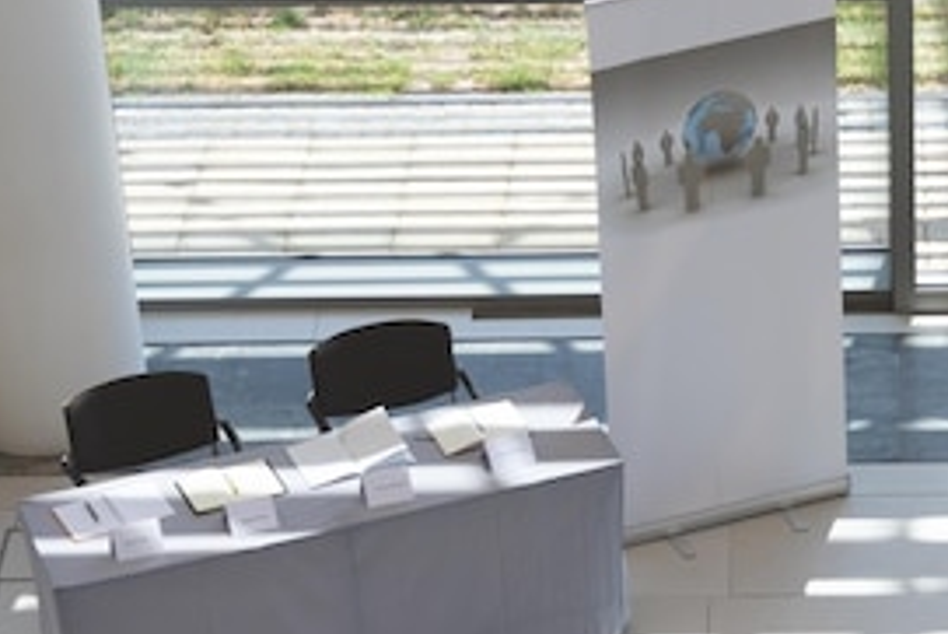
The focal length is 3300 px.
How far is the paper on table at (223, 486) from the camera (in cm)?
1056.2
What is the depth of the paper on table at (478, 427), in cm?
1095.7
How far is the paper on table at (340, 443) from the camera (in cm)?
1078.1
